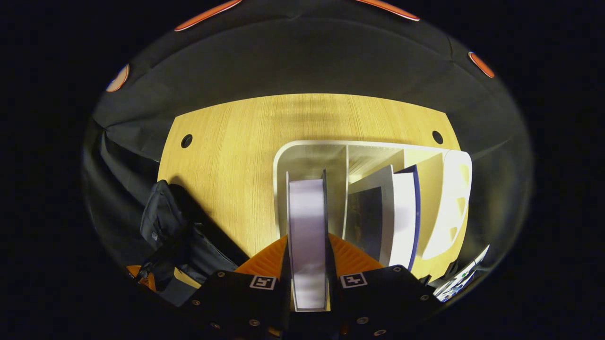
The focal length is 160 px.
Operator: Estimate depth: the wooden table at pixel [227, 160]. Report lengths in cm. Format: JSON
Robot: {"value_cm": 35.2}
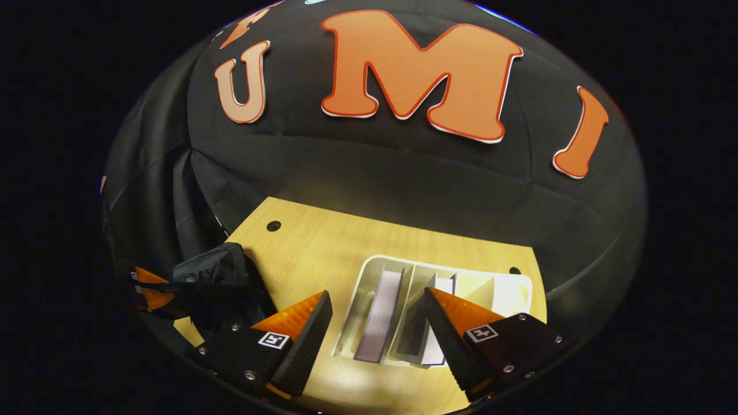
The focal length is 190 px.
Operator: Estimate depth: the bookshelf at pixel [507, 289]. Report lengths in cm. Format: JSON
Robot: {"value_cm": 25.1}
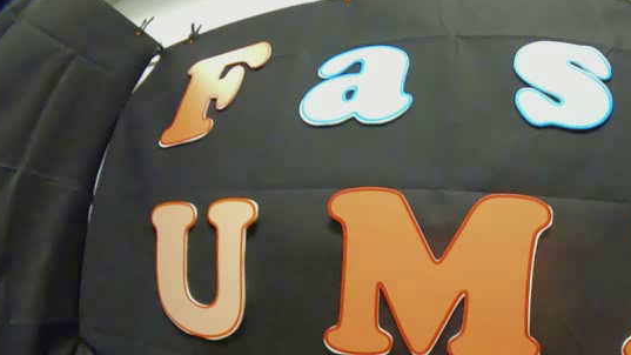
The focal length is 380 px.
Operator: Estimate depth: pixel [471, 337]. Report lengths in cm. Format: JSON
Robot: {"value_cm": 51.0}
